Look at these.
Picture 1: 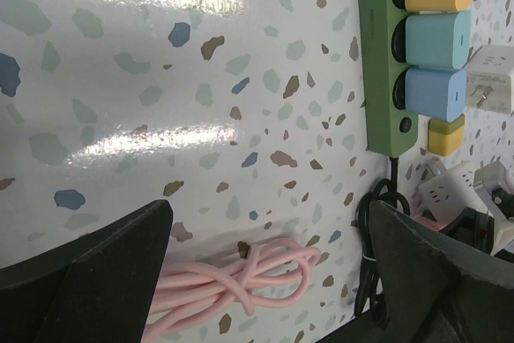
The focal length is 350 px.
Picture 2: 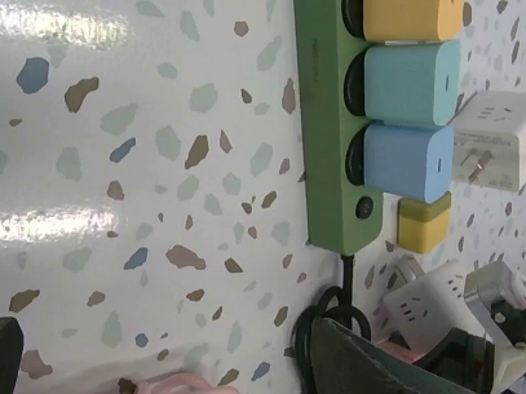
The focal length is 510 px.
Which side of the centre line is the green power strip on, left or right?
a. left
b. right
b

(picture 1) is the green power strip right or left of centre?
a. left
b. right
b

